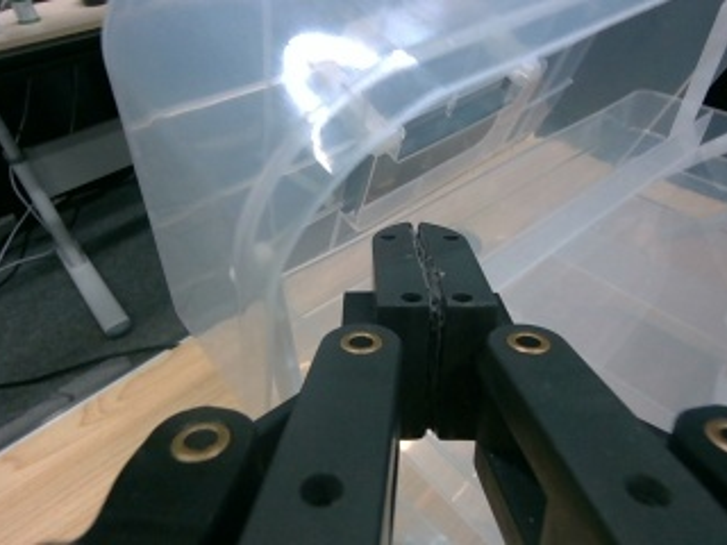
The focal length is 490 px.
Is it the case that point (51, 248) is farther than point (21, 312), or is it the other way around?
point (51, 248)

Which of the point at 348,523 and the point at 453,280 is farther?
the point at 453,280

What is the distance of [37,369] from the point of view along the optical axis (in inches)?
50.40

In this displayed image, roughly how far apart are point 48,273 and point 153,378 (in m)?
1.422

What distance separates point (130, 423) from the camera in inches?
14.36

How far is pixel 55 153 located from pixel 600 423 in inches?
64.48

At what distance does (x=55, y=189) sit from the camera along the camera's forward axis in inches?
56.73

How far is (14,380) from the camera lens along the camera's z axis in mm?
1259

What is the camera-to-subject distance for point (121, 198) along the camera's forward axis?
1862 mm

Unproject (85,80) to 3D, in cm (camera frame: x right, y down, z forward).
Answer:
(-88.8, -61.3, 159.5)

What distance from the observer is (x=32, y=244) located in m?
1.666

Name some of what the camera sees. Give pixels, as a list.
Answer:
- curved lid [239, 137]

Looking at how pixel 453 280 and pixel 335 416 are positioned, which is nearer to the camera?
pixel 335 416

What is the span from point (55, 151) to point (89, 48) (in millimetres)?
639

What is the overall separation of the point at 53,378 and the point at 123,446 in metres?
1.103

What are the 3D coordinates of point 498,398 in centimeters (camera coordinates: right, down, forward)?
(2.1, 1.9, 7.4)

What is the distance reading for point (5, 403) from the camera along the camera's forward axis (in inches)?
47.53

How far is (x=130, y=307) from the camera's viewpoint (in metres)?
1.429
